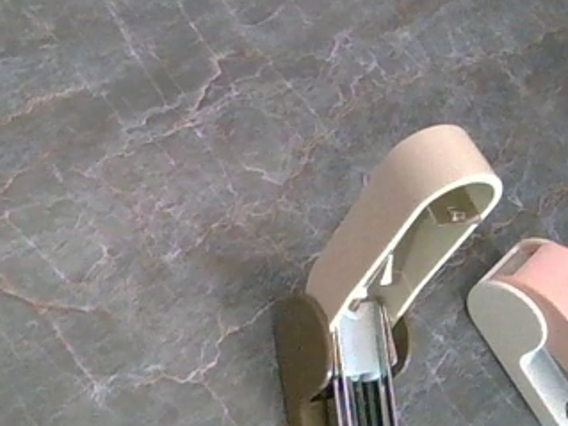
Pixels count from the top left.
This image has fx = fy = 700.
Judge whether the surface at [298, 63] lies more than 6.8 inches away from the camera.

Yep

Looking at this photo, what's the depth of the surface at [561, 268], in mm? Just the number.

211

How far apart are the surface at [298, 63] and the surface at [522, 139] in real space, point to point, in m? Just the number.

0.093

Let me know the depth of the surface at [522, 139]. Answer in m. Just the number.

0.261

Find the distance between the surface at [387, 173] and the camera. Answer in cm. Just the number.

15.2

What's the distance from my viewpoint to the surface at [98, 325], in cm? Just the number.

17.2

